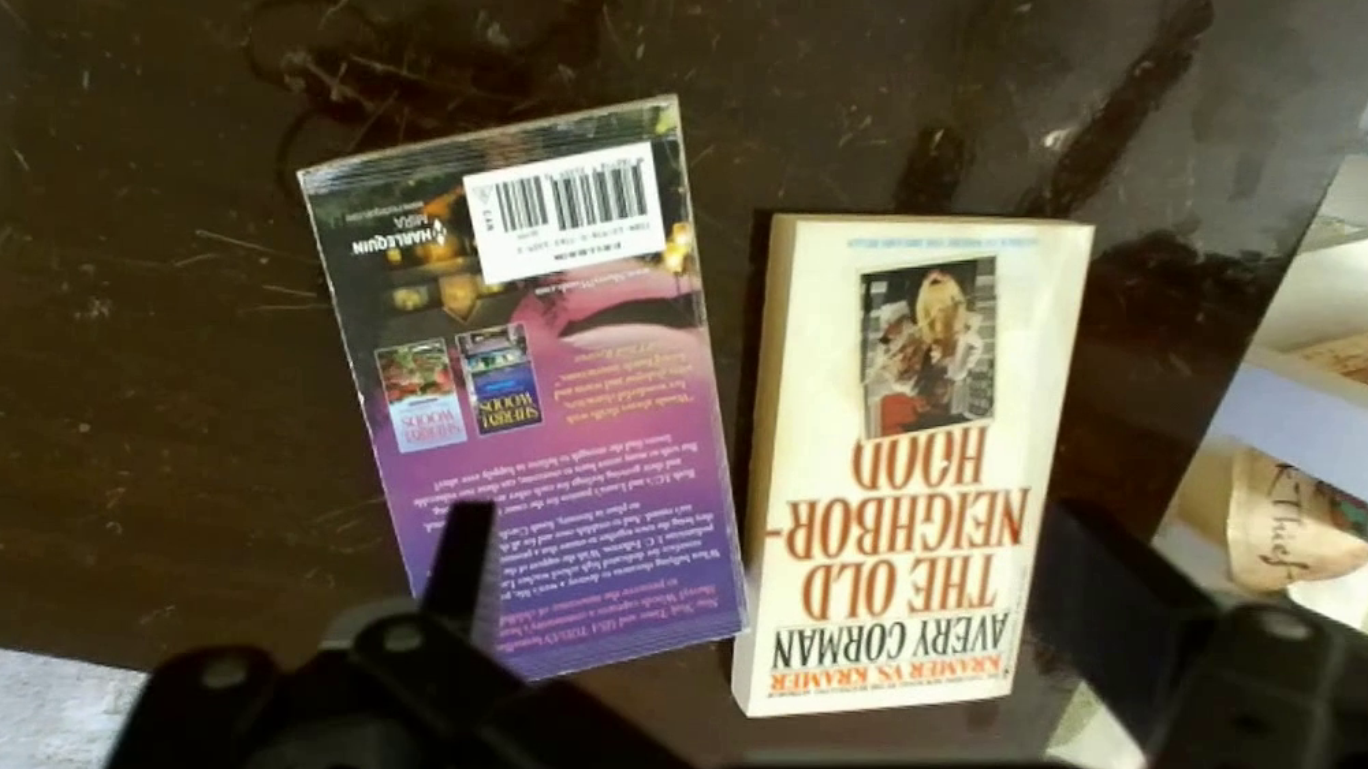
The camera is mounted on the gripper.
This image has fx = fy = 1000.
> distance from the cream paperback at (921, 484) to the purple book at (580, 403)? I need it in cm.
That's roughly 12.5 cm.
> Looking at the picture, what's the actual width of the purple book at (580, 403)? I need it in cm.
Approximately 10.6 cm.
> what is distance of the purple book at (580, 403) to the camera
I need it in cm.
Roughly 30.5 cm from the viewpoint.
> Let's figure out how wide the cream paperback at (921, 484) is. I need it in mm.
About 107 mm across.
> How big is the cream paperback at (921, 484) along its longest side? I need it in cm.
17.7 cm or so.
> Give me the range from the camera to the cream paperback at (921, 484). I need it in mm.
Looks like 341 mm.
